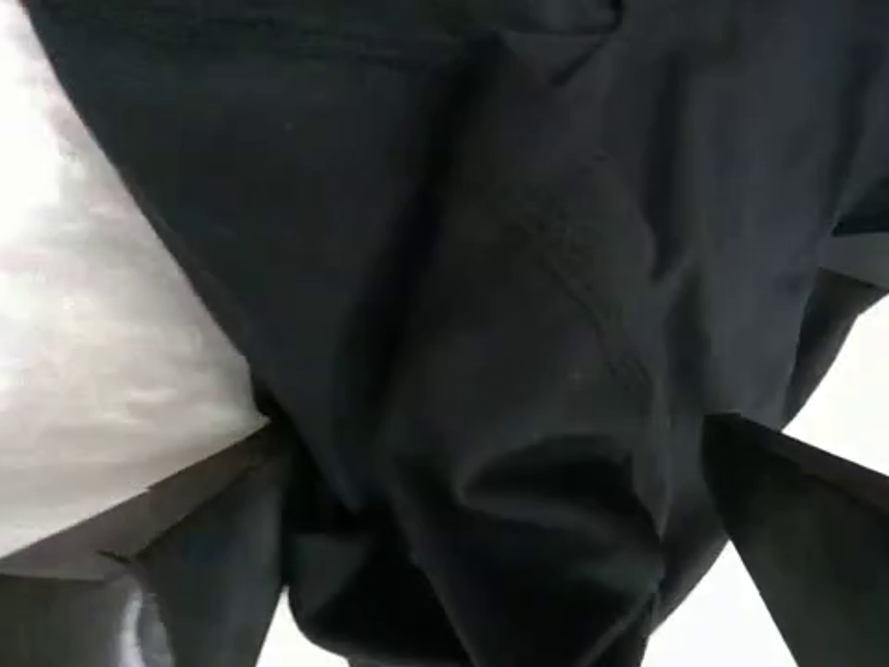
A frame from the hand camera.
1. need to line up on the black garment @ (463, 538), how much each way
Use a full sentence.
To line the gripper up with the black garment @ (463, 538), it should move 0.7 cm to the left and 1.9 cm down.
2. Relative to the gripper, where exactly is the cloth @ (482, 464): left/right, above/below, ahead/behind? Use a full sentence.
In the tool frame, the cloth @ (482, 464) is offset from the fingertips by 0.4 cm to the left, 0.5 cm down and 0.1 cm forward.
